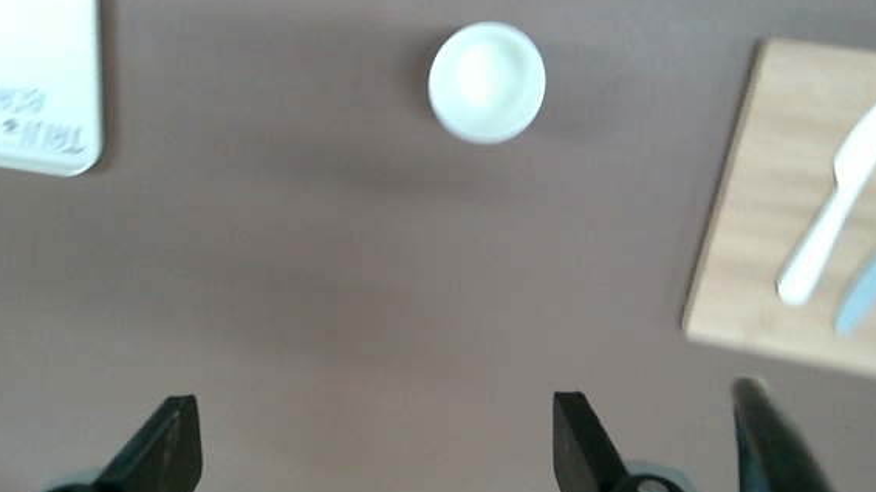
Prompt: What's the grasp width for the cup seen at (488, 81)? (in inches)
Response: 3.1 inches

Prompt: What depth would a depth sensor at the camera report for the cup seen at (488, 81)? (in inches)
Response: 16.2 inches

